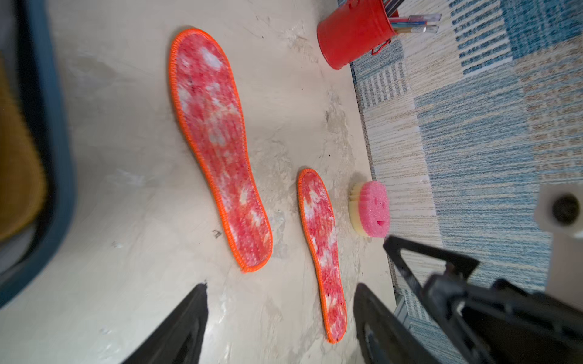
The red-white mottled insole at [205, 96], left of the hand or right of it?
Left
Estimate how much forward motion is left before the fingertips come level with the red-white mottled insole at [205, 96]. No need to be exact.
15 cm
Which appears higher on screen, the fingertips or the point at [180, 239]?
The point at [180, 239]
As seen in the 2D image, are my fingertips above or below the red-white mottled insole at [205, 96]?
Below
